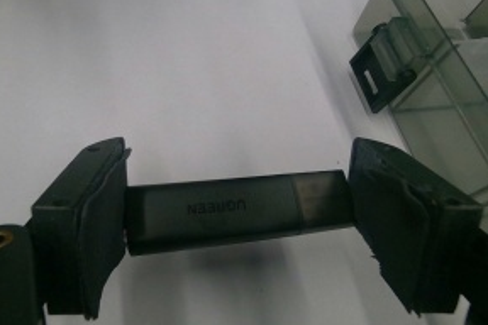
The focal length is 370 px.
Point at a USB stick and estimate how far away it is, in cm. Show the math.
Location: (234, 212)
Opposite edges: (125, 222), (349, 197)
Size in the image = √((349 - 125)² + (222 - 197)²) = 225 px
Actual size ≈ 5.4 cm
Depth = focal length × actual size / size in the image = 370 × 5.4 / 225 = 8.9 cm
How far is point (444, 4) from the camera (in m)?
0.171
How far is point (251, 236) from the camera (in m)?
0.085
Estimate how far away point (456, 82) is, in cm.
11.9
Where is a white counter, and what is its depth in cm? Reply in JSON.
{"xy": [146, 63], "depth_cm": 15.6}
